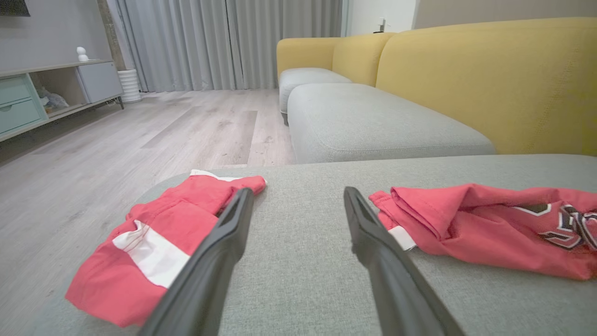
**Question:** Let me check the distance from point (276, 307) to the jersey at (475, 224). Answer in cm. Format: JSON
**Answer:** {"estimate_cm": 21.3}

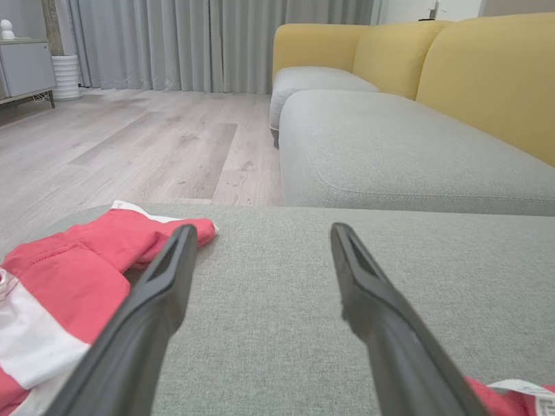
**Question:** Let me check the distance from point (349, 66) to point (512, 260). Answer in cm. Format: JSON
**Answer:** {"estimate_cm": 267.4}

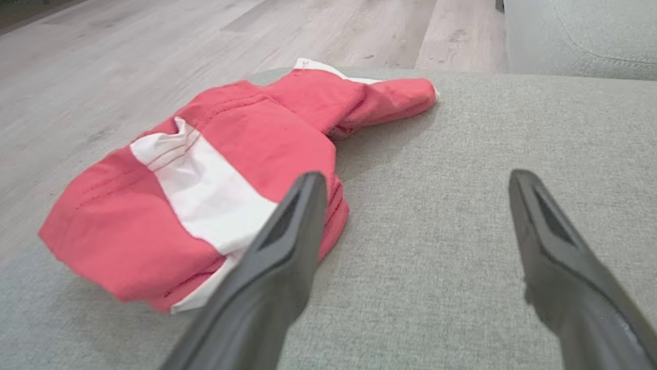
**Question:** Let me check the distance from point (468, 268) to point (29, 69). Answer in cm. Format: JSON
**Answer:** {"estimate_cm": 170.0}

